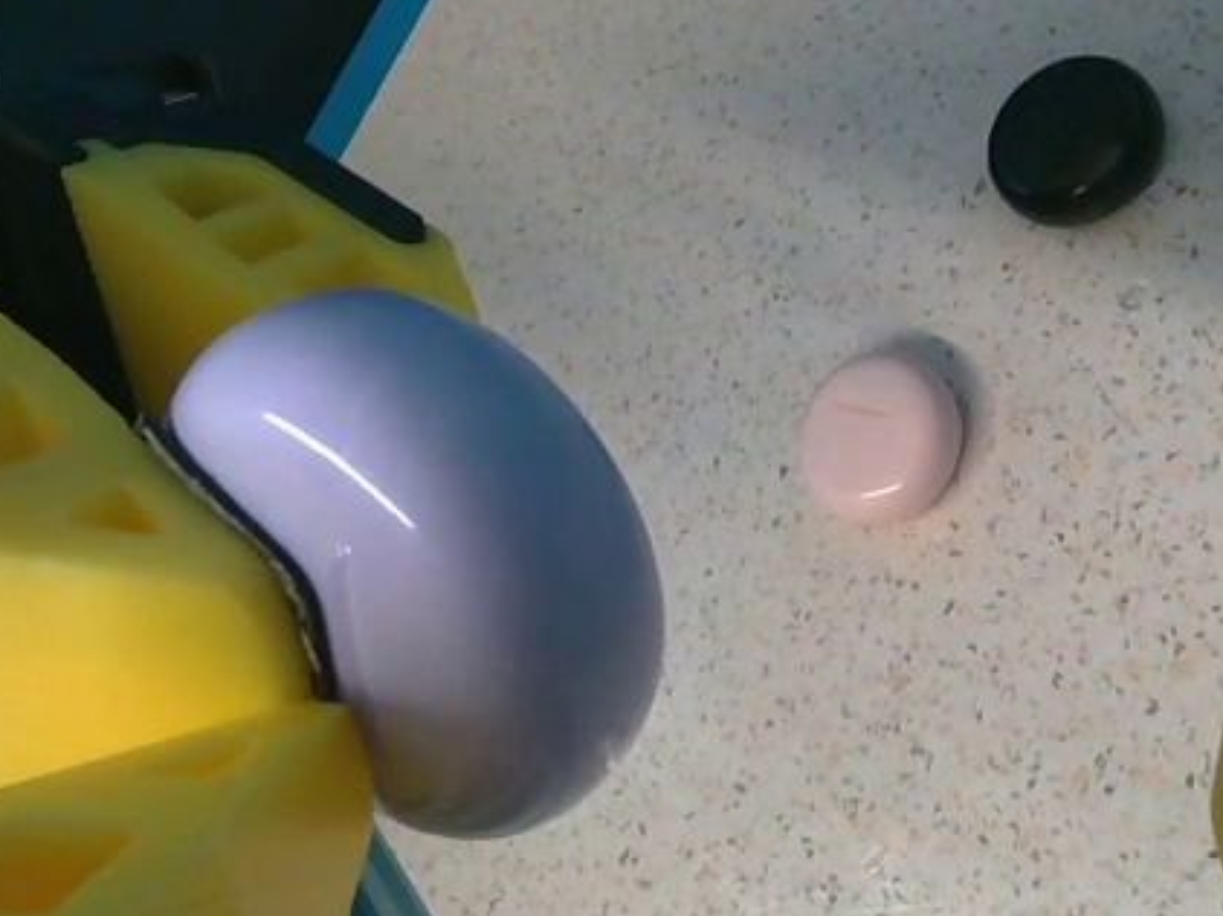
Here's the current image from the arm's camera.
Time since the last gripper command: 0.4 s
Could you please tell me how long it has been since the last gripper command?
0.4 s.
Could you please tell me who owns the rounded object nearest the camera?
Sorry, the photo can't tell me that.
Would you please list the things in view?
Yellow gripper fingers, a shiny lilac-grey rounded object, a small pink rounded object and a black rounded object.
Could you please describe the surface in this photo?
It is a pale, speckled surface with small dark and tan flecks.
In the real world, how wide is the closed pink case at [885, 436], in m?
I'd say 0.05 m.
The closed black case at [1076, 140] less wide than 0.09 m?
Yes.
